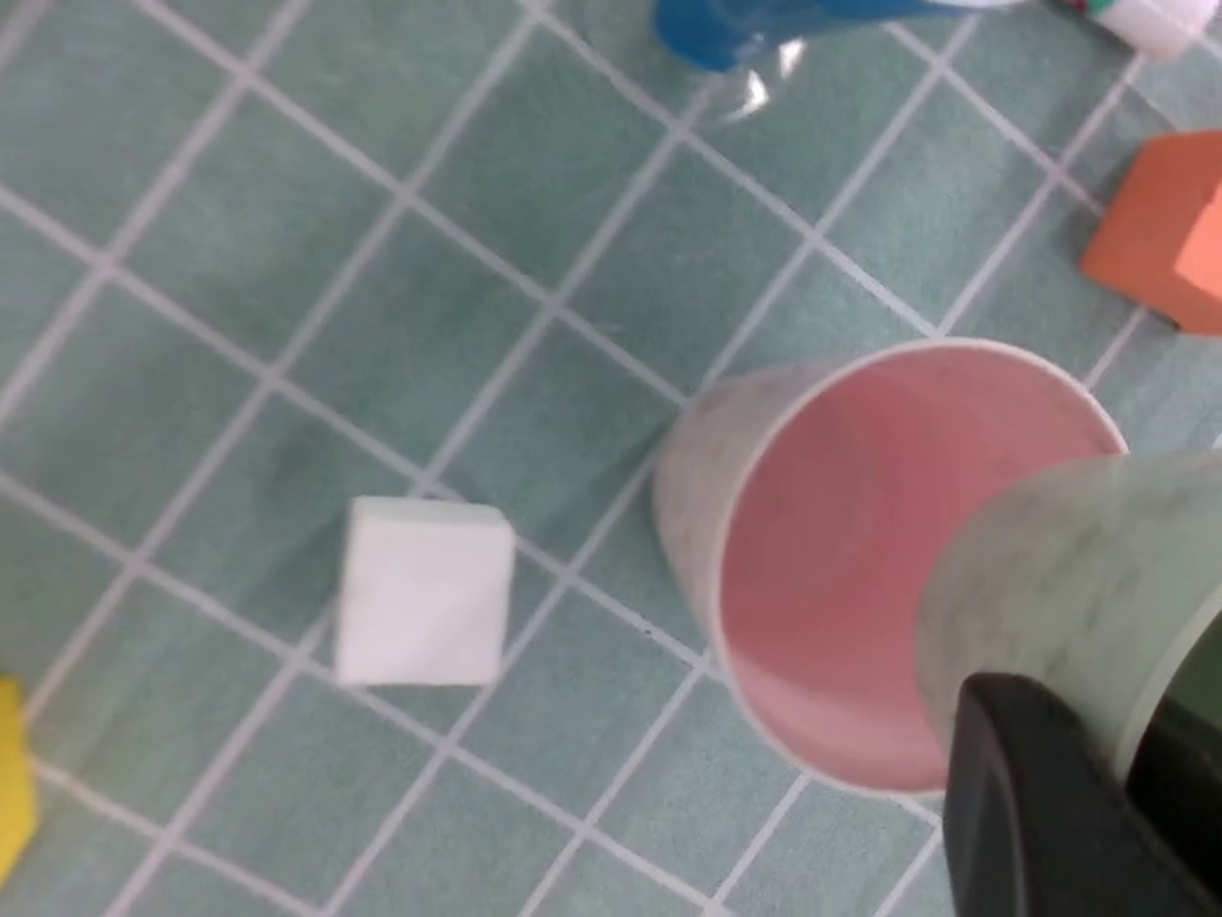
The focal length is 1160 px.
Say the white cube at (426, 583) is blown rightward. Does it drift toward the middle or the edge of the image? The middle
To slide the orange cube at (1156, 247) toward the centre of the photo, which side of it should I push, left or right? Right
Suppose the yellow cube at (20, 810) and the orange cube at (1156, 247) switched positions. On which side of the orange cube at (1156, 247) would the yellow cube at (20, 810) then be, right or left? Right
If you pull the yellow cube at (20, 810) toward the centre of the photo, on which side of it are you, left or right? Right
